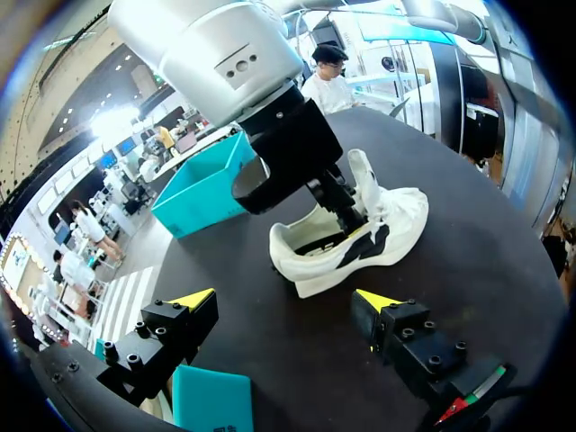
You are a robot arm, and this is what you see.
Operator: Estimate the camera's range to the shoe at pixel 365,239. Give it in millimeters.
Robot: The camera is 245 millimeters from the shoe at pixel 365,239.
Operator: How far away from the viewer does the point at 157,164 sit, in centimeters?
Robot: 410.7 centimeters or so.
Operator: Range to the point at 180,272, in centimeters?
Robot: I'd say 44.4 centimeters.
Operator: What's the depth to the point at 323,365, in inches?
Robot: About 7.9 inches.
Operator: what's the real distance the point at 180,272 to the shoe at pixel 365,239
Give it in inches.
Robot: It comes to 17.9 inches.
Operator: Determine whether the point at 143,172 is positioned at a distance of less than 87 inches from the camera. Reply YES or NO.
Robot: NO.
